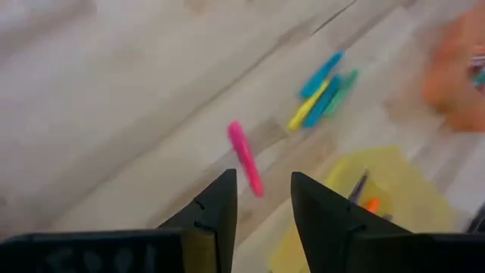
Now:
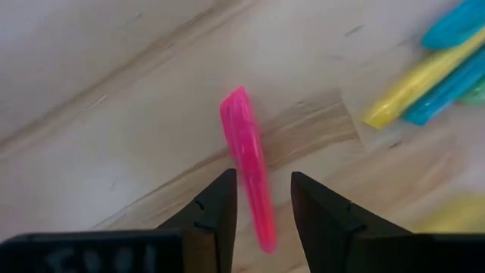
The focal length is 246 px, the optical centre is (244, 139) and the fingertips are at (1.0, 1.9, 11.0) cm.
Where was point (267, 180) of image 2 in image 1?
[253, 163]
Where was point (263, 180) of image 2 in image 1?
[251, 163]
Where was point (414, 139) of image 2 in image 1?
[311, 134]
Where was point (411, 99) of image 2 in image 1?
[303, 116]
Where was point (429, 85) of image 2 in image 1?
[308, 110]
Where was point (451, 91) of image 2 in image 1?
[317, 111]
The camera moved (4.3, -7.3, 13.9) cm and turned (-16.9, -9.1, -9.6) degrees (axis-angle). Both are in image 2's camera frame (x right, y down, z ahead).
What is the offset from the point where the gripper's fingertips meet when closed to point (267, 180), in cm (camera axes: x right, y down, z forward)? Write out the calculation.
Same point in image 1: (253, 163)
Lens distortion: small
Corrected for the turn = (253, 163) rotated by (16.9, 9.1, 9.6) degrees = (295, 94)
Shift in y = 94 - 180 = -86 px
Pixels from centre = 94 - 139 = -45 px
Depth = (focal length · move down - pixels from centre · move ahead) / shift = (246 · (-7.3) - (-45) · 13.9) / (-86) = (-1795.8 - (-625.5)) / (-86) = -1170.3 / (-86) = 13.6 cm
Right of the camera = (x - centre x) · depth / focal length = (267 - 244) · 13.6 / 246 = 1.3 cm
Down from the camera = (y - centre y) · depth / focal length = (180 - 139) · 13.6 / 246 = 2.3 cm
From the fingertips = (right, down, depth) - fingertips = (1.3, 2.3, 13.6) - (1.0, 1.9, 11.0) = (0.3, 0.4, 2.6) cm
If I closed now, would that point be between the fingertips? no
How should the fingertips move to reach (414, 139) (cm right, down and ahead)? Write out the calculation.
Same point in image 1: (311, 134)
Lens distortion: small
Corrected for the turn = (311, 134) rotated by (16.9, 9.1, 9.6) degrees = (366, 73)
Shift in y = 73 - 139 = -66 px
Pixels from centre = 73 - 139 = -66 px
Depth = (focal length · move down - pixels from centre · move ahead) / shift = (246 · (-7.3) - (-66) · 13.9) / (-66) = (-1795.8 - (-917.4)) / (-66) = -878.4 / (-66) = 13.3 cm
Right of the camera = (x - centre x) · depth / focal length = (414 - 244) · 13.3 / 246 = 9.2 cm
Down from the camera = (y - centre y) · depth / focal length = (139 - 139) · 13.3 / 246 = 0.0 cm
From the fingertips = (right, down, depth) - fingertips = (9.2, 0.0, 13.3) - (1.0, 1.9, 11.0) = (8.2, -1.9, 2.3) cm
If I closed now, would that point be between the fingertips? no
